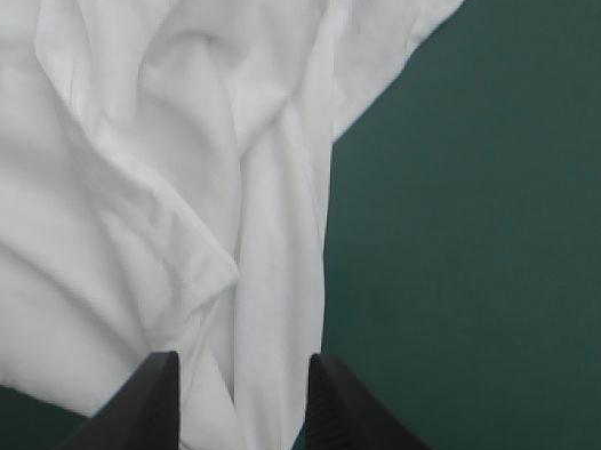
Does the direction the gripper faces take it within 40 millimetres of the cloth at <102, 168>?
no

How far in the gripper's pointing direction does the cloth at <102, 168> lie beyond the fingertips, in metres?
0.181

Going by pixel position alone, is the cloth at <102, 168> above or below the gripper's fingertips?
above

